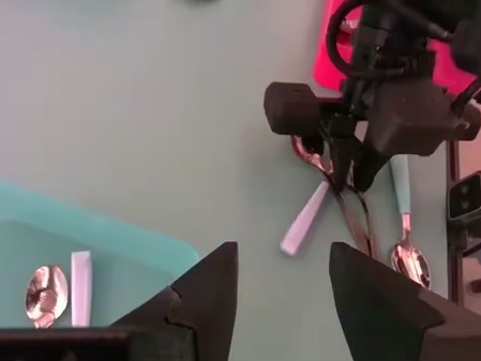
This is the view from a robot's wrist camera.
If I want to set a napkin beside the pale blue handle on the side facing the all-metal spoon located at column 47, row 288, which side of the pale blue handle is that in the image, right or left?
left
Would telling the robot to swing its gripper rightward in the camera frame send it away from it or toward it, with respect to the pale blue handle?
toward it
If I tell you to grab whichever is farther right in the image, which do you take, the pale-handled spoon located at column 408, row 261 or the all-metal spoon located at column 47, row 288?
the pale-handled spoon
